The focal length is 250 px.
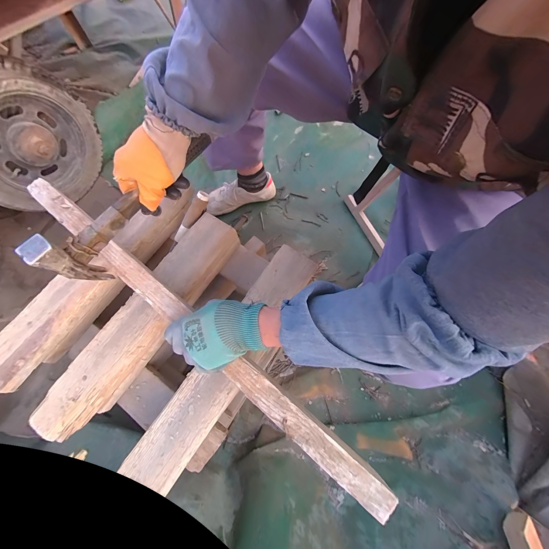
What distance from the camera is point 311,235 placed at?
0.834 metres

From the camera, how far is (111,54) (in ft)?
3.474

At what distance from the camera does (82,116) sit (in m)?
0.733

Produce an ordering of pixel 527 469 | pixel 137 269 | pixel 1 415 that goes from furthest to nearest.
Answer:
pixel 527 469 → pixel 1 415 → pixel 137 269

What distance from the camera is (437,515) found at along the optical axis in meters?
0.571

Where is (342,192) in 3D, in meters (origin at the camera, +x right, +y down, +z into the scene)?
(0.233, -0.281, 0.857)

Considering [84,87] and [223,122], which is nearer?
[223,122]

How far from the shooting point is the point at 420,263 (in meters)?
0.246

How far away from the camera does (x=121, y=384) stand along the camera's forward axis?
47.2 cm

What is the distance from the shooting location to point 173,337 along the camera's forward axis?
36.6 cm

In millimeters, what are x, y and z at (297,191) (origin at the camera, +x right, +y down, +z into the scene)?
(82, -295, 885)

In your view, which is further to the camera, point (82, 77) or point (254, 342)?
point (82, 77)

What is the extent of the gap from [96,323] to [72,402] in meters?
0.168

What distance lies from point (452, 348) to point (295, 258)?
1.100ft

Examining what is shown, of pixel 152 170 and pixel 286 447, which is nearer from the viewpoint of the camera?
pixel 152 170

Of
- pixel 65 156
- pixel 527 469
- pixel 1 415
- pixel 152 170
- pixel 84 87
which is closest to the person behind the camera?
pixel 152 170

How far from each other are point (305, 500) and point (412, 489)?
26.5cm

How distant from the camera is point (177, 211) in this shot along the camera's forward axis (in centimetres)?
58.5

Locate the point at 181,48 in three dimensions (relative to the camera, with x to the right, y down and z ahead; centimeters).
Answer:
(-10.7, -25.9, 28.7)

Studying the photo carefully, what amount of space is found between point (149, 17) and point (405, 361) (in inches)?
65.60

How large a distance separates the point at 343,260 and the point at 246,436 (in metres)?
0.573

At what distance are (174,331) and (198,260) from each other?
184mm

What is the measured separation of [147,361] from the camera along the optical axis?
0.512m
